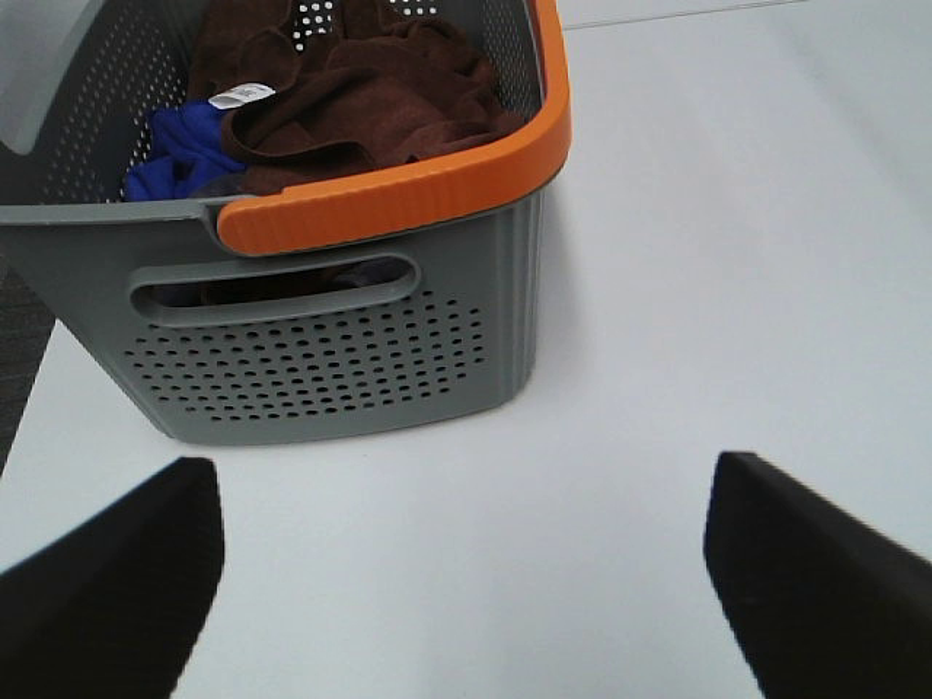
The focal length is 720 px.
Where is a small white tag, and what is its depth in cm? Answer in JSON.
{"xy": [248, 93], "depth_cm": 43.5}
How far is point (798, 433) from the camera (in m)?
0.400
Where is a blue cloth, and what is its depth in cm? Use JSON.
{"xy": [185, 159], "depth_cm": 46.4}
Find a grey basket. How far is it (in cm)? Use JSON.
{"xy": [428, 345], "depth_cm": 35.8}
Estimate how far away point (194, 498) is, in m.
0.107
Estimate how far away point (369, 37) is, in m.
0.564
